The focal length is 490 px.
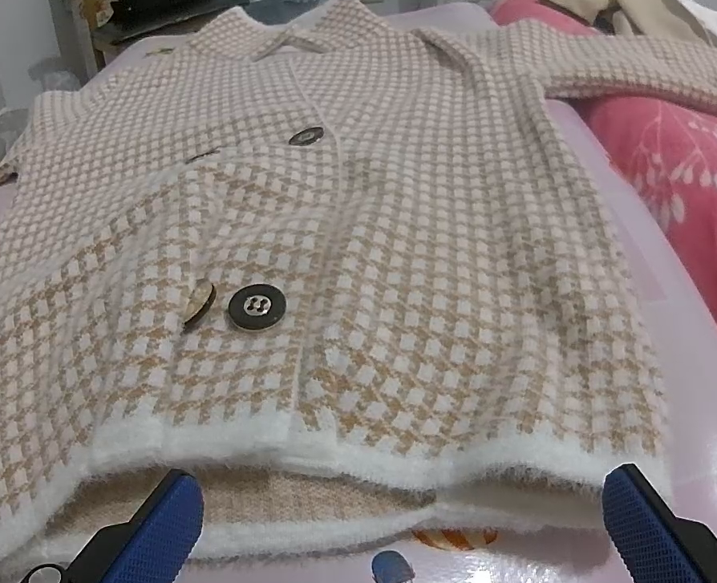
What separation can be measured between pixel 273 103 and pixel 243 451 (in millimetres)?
332

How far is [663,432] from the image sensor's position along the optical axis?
0.150 metres

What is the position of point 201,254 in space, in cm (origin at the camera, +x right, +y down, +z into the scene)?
(-7.9, -1.9, 23.9)

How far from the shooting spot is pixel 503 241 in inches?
10.74

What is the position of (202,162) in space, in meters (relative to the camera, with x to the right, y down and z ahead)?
(-0.094, -0.078, 0.280)

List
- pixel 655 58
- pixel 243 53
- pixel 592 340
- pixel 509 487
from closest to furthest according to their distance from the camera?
1. pixel 509 487
2. pixel 592 340
3. pixel 655 58
4. pixel 243 53

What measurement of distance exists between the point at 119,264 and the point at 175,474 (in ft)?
0.519

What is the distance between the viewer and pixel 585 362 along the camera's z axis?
0.635 ft

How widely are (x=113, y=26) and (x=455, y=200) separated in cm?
137.4

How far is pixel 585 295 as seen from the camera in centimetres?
21.6

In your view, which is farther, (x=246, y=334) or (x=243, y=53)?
(x=243, y=53)

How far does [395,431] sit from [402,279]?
0.085 metres

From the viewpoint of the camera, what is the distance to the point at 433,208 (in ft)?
0.966

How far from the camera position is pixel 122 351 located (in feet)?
0.598

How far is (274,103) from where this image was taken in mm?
409

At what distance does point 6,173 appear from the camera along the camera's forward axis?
1.248ft

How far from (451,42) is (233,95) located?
0.230 metres

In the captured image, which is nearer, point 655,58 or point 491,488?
point 491,488

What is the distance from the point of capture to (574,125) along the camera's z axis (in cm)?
37.8

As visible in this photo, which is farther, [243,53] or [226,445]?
[243,53]

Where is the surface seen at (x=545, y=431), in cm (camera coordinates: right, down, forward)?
(6.5, 4.8, 15.8)

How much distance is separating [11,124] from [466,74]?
147.6 cm

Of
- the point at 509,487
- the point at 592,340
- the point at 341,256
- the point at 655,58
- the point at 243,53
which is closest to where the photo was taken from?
the point at 509,487
